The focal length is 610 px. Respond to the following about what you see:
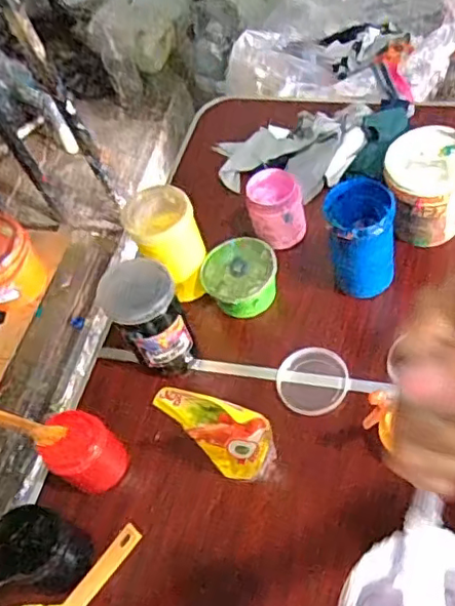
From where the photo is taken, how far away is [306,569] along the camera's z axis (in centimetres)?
71.5

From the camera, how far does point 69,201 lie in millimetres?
2008

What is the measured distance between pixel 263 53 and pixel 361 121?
74.4 centimetres

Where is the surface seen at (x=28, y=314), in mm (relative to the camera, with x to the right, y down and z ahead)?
(-549, 47, 1823)

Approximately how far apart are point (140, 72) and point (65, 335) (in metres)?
0.972

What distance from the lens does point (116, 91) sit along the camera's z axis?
7.268 ft

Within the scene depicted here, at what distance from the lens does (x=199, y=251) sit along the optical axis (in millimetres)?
936

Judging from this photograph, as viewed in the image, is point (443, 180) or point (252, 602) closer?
point (252, 602)

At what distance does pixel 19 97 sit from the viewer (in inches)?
81.05

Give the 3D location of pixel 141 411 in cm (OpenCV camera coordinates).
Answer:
(-12.1, 16.3, 89.7)

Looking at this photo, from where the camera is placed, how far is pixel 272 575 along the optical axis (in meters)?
0.720

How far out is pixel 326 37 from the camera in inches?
70.31

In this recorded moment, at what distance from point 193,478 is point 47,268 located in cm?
122.9

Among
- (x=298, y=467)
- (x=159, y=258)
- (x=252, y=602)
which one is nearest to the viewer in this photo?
(x=252, y=602)

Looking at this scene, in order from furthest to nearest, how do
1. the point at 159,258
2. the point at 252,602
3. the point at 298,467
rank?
the point at 159,258, the point at 298,467, the point at 252,602

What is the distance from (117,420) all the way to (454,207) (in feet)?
1.918

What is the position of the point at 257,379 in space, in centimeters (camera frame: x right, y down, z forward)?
(4.6, 11.5, 87.4)

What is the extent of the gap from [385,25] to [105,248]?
3.384 ft

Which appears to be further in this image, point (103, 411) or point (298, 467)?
point (103, 411)

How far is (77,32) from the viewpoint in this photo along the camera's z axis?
243.4 centimetres

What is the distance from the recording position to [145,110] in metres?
2.181

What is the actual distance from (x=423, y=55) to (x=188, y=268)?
1.040m
